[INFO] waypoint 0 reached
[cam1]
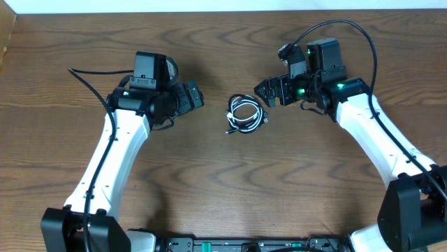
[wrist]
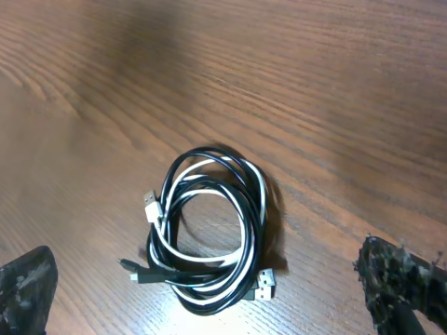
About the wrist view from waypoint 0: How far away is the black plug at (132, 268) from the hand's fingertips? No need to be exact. ~173 millimeters
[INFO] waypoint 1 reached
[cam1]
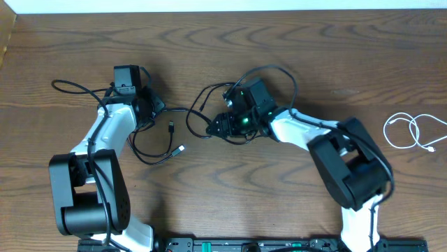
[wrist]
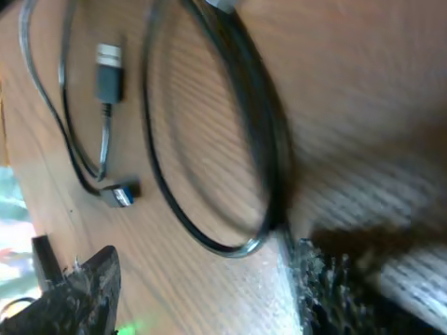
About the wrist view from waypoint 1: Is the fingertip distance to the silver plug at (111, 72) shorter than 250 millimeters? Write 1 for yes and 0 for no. 1
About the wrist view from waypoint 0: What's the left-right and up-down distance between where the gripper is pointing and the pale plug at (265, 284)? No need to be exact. right: 47 millimeters, down: 96 millimeters
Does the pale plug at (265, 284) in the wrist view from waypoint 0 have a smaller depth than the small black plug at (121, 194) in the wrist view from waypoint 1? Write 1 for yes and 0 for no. 0
